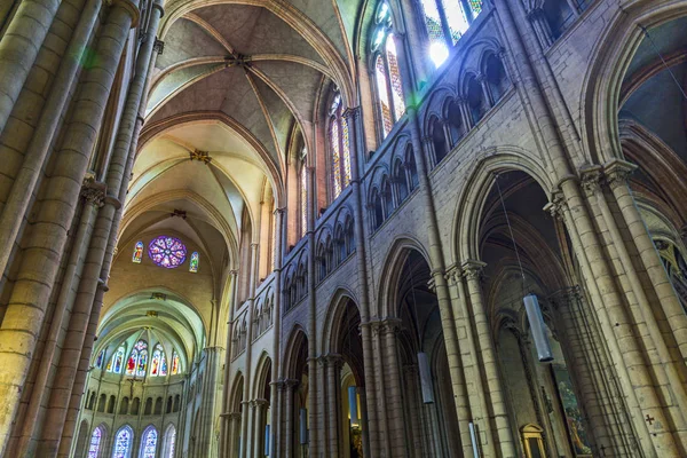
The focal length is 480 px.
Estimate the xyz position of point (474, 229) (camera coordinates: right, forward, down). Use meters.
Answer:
(2.64, 9.67, 0.01)

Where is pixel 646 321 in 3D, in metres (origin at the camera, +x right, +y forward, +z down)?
(3.76, 5.97, 1.15)

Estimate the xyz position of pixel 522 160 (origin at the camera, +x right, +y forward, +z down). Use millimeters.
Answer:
(3177, 8523, -1208)

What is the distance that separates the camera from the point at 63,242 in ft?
16.6

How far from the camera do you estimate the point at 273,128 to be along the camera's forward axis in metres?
21.6

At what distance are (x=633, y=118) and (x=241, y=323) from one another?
19166mm

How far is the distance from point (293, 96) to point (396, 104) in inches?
258

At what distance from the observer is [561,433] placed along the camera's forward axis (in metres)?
15.8

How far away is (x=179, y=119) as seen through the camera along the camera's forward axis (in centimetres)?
2131

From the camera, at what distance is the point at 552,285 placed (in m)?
14.1

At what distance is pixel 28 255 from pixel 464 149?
808cm

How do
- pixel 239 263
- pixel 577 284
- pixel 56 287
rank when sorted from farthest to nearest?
pixel 239 263
pixel 577 284
pixel 56 287

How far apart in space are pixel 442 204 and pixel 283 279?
10636 millimetres

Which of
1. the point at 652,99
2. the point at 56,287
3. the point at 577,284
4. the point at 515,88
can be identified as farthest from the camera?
the point at 577,284

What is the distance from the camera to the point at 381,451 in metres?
10.8

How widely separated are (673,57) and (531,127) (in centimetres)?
364

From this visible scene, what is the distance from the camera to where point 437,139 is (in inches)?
457

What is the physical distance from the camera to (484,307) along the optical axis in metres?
9.20

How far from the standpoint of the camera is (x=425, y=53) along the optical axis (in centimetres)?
1298

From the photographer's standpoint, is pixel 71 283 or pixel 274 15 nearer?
pixel 71 283

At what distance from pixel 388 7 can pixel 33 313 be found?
13.5 metres

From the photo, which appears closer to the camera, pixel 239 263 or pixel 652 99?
pixel 652 99
